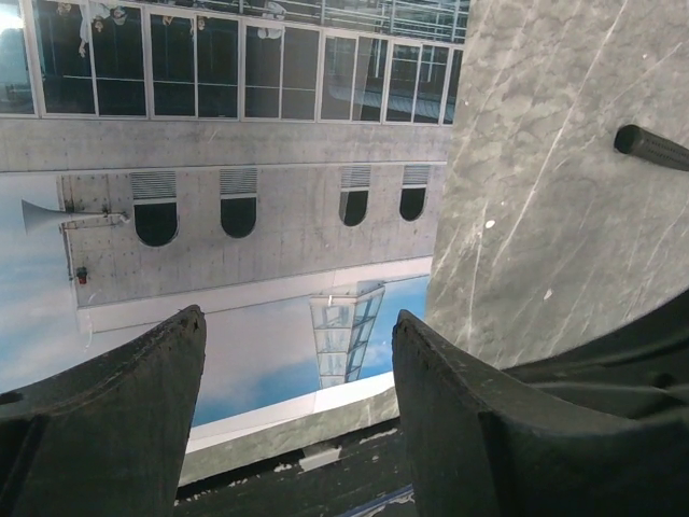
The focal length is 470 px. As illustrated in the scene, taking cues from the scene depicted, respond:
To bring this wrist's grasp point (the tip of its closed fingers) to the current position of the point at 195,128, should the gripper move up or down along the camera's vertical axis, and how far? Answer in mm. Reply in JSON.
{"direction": "up", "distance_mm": 69}

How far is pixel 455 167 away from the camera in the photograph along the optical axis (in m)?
0.272

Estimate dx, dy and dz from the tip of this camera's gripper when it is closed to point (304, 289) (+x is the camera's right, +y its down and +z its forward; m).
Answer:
(-0.006, -0.003, 0.086)

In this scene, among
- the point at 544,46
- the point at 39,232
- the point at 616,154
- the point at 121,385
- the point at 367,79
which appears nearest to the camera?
the point at 121,385

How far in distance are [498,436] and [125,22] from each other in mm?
169

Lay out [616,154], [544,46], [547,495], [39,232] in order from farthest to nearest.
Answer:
1. [616,154]
2. [544,46]
3. [39,232]
4. [547,495]

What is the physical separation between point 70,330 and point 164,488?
10.1 cm

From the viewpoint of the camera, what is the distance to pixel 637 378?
0.725 ft

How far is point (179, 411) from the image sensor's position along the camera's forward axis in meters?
0.117

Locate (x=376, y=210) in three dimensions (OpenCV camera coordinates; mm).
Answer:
(16, -25, 244)

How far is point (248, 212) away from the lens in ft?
0.667

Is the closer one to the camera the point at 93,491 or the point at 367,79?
the point at 93,491

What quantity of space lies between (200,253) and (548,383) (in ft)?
0.578

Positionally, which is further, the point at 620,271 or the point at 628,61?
the point at 620,271

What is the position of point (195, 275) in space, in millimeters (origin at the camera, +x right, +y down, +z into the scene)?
(-65, 7, 199)

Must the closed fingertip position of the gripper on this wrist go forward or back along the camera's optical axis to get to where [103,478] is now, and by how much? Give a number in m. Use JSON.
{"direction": "back", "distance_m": 0.074}

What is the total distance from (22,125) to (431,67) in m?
0.181

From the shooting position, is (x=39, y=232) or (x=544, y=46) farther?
(x=544, y=46)

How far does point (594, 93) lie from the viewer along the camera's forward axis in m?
0.320

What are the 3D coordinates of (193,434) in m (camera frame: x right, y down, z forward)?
(-0.077, 0.089, 0.229)

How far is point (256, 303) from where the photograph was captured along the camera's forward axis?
22.2 centimetres

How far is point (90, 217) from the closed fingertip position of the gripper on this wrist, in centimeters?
8.9

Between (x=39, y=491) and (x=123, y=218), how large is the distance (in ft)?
0.440

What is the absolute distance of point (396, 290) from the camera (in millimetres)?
275

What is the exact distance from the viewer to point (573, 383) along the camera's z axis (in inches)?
8.97

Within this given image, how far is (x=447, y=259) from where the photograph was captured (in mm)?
293

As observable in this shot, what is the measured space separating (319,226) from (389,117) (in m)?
0.063
